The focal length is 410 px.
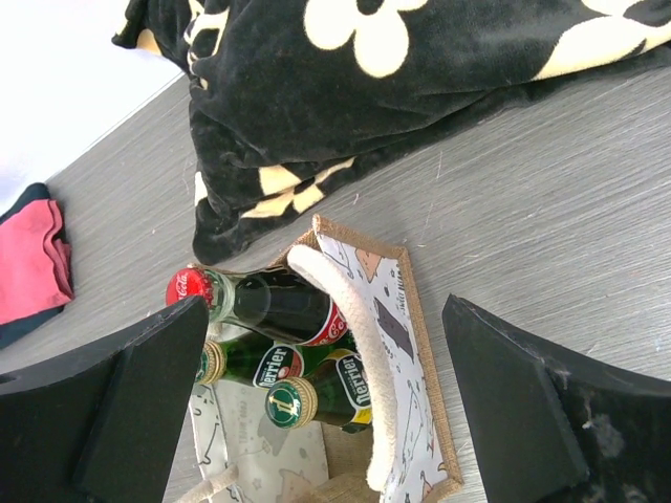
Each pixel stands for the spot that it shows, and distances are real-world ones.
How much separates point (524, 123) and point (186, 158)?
1.414 ft

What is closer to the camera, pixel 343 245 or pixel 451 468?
pixel 343 245

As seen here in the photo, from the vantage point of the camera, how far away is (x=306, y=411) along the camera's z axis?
229mm

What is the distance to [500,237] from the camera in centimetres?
36.4

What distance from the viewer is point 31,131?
0.652 m

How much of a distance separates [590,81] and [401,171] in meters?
0.178

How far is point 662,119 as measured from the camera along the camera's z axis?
31.9cm

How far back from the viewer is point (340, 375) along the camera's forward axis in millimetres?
273

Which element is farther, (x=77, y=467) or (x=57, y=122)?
(x=57, y=122)

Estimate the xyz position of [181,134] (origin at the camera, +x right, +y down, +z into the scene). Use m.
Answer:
(-0.212, -0.174, 0.587)

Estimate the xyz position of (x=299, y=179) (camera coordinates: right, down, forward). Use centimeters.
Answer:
(-3.2, -8.2, 44.0)

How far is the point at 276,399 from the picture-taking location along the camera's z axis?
0.231 meters

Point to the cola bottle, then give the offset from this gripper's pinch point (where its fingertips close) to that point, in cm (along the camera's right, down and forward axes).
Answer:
[278, 304], offset (-2.8, 1.1, 9.4)

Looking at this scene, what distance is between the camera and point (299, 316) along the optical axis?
0.257m

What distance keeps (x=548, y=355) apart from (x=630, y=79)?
1.169ft

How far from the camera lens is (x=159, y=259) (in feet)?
1.872

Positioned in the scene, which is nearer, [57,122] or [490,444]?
[490,444]

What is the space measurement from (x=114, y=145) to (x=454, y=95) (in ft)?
1.830
